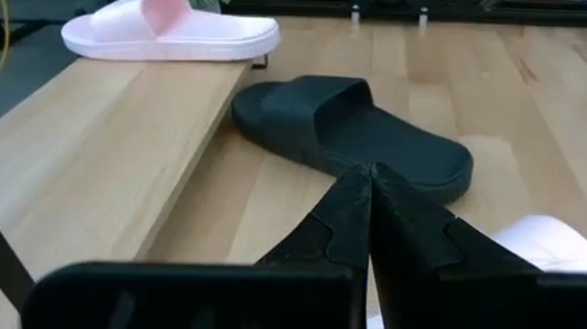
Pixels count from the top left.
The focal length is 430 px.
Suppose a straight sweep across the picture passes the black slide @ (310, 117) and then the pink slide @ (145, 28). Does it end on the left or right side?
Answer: left
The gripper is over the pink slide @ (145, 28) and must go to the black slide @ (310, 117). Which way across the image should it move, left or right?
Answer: right
